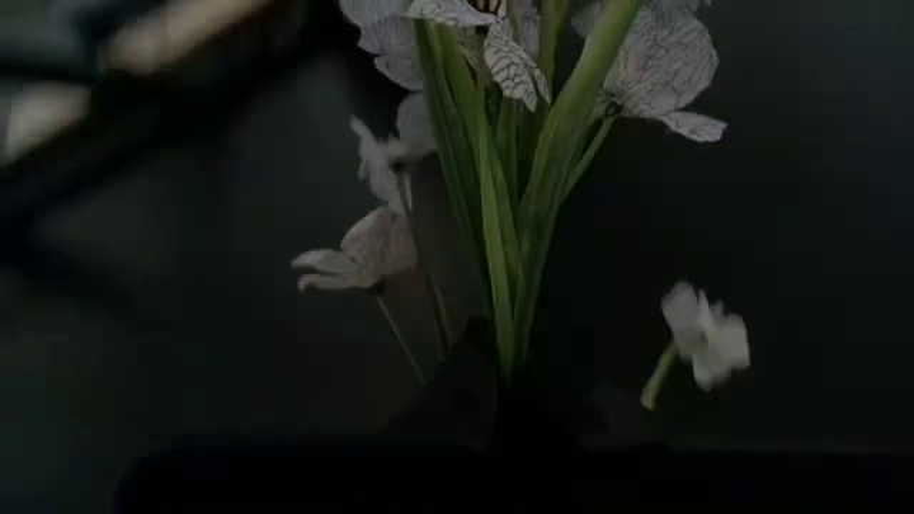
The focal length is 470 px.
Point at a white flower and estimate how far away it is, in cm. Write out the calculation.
Location: (709, 333)
Endpoints: (678, 283), (731, 371)
Span in the image = sqrt((731 - 678)**2 + (371 - 283)**2) = 103 px
Real span ~ 3.9 cm
Depth = focal length * real span / span in the image = 470 * 3.9 / 103 = 17.8 cm
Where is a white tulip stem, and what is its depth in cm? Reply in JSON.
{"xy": [667, 357], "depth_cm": 18.5}
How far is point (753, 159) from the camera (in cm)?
20.3
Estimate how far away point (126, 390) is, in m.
0.265
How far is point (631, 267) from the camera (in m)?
0.202
